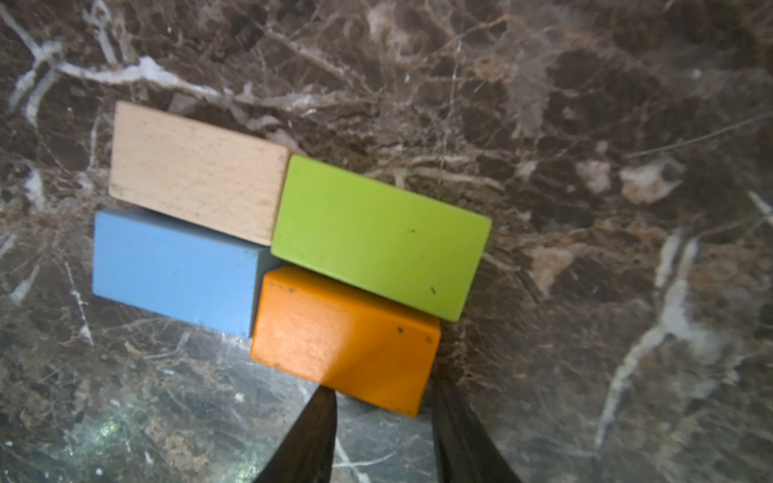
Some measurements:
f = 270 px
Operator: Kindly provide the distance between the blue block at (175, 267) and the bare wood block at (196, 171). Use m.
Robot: 0.031 m
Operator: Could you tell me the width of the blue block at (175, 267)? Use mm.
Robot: 31 mm
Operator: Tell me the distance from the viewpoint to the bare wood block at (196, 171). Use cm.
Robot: 8.4 cm
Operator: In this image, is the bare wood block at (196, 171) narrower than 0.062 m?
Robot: yes
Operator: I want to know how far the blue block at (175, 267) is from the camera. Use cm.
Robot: 8.9 cm
